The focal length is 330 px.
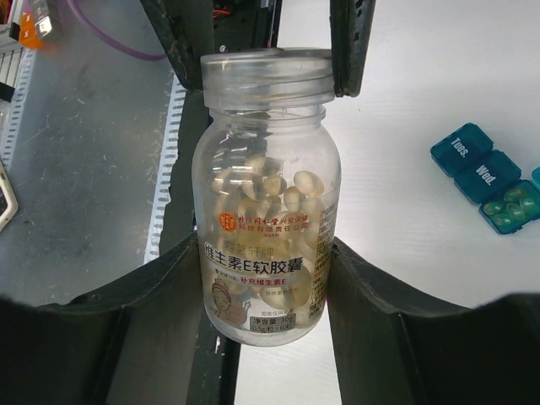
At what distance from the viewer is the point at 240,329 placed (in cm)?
11.5

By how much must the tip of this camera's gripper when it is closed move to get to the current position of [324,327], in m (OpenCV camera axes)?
(0.051, 0.097, 0.152)

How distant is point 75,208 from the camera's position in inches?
18.51

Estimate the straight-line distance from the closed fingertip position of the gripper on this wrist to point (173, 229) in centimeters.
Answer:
26.6

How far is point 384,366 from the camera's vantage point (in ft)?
0.22

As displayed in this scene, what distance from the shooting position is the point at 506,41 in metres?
0.28

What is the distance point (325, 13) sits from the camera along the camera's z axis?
360 mm

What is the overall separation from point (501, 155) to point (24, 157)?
0.66 m

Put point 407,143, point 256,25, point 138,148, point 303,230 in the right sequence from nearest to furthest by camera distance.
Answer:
point 303,230 < point 407,143 < point 256,25 < point 138,148

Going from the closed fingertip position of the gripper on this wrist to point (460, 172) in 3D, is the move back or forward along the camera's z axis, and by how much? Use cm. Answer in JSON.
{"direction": "forward", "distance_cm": 10.9}

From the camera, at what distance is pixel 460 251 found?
267mm

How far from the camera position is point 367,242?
299mm

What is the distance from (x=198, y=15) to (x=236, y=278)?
8.1cm

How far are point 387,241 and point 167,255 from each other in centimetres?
22.6

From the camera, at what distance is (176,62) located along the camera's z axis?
3.64 inches

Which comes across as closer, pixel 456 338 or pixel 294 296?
pixel 456 338

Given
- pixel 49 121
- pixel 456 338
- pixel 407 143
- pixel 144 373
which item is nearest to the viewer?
pixel 456 338

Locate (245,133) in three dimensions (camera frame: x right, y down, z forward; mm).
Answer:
(-7, -19, 93)

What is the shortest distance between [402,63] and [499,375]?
331 mm

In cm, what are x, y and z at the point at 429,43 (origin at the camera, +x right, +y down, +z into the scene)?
(14.8, -14.9, 30.7)

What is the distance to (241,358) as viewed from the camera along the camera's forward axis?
33.0 centimetres

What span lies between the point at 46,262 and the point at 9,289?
0.301 feet

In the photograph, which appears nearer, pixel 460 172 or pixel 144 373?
pixel 144 373

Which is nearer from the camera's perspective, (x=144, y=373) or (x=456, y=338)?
(x=456, y=338)

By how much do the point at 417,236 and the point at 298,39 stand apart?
24.8cm

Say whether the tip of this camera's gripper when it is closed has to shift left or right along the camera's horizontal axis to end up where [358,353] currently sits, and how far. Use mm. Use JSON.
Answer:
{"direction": "right", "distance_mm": 26}

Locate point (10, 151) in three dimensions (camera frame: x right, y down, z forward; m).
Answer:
(-0.454, -0.088, 0.570)
